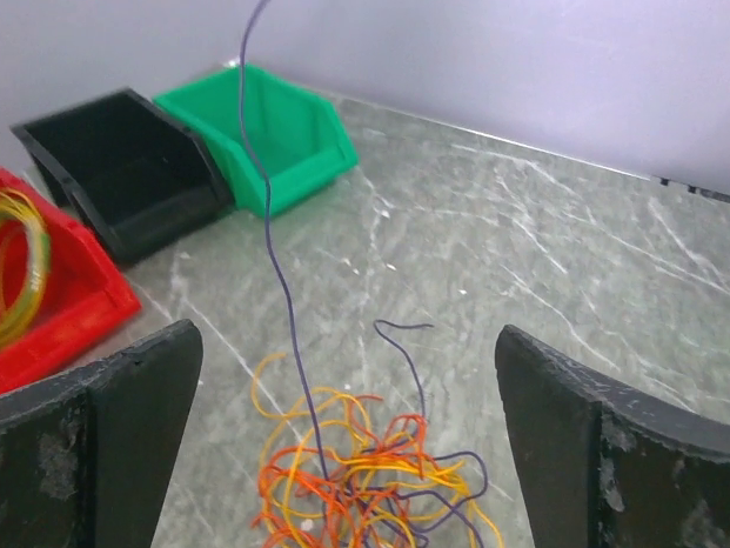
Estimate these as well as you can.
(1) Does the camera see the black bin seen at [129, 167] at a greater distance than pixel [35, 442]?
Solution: Yes
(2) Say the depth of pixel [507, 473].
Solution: About 32.3 cm
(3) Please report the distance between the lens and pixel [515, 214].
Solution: About 51.0 cm
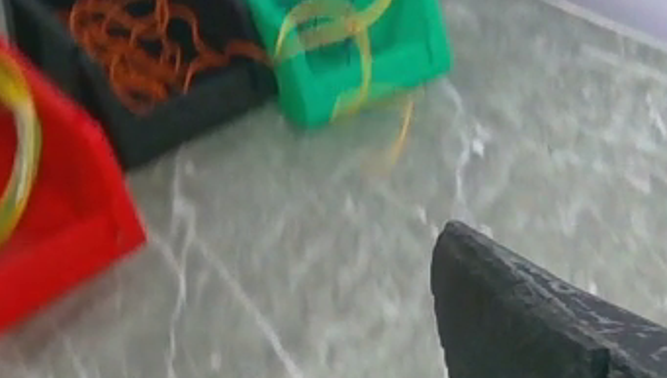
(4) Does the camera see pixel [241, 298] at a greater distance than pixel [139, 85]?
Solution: No
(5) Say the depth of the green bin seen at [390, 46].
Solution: About 62.3 cm
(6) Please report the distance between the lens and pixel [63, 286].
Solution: About 43.5 cm
